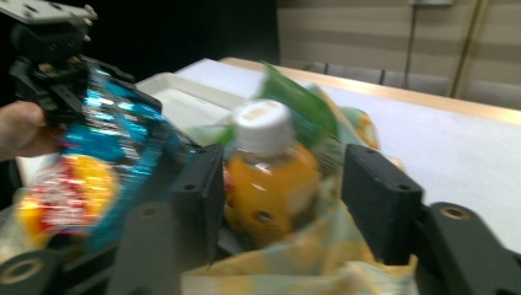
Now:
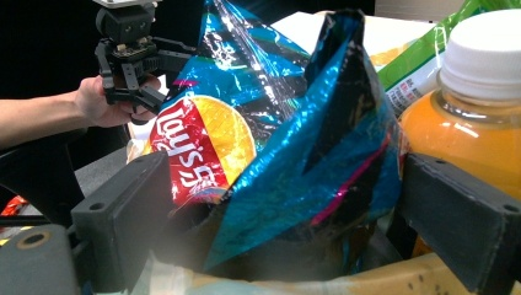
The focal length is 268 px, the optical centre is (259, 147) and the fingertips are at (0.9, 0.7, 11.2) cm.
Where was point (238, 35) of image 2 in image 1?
[114, 107]
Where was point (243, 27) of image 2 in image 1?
[116, 103]
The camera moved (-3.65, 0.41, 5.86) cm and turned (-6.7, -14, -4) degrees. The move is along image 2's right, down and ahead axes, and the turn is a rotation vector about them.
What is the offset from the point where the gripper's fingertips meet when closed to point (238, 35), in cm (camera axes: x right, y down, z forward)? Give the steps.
Match in image 1: (114, 107)
Lens distortion: small
Without the rotation = (114, 107) rotated by (6.7, 14, 4) degrees = (192, 72)
Shift in x = 192 - 238 = -46 px
Pixels from centre = 192 - 259 = -67 px
Depth = (focal length * move right - pixels from centre * move ahead) / shift = (268 * (-3.65) - (-67) * 5.86) / (-46) = (-978.2 - (-392.62)) / (-46) = -585.58 / (-46) = 12.7 cm
Right of the camera = (x - centre x) * depth / focal length = (238 - 259) * 12.7 / 268 = -1.0 cm
Down from the camera = (y - centre y) * depth / focal length = (35 - 147) * 12.7 / 268 = -5.3 cm
Offset = (right, down, depth) - fingertips = (-1.0, -5.3, 12.7) - (0.9, 0.7, 11.2) = (-1.9, -6.0, 1.5) cm
Between the fingers? no
